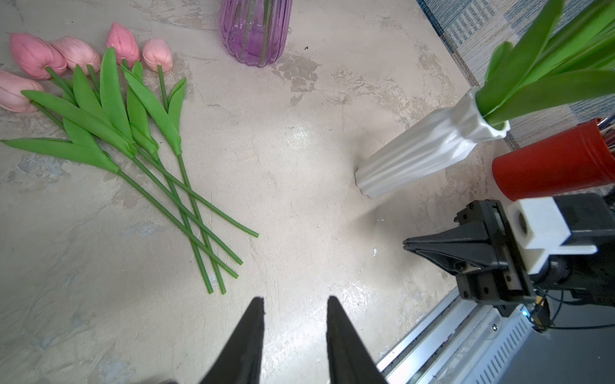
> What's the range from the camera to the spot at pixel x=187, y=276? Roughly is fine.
Roughly 24 centimetres
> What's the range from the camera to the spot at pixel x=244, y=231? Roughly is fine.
Roughly 27 centimetres
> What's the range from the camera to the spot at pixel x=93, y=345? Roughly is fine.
Roughly 20 centimetres
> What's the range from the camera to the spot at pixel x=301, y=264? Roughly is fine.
Roughly 28 centimetres
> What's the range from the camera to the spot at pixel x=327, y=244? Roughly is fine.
Roughly 30 centimetres
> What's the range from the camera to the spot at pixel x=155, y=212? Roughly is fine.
Roughly 25 centimetres
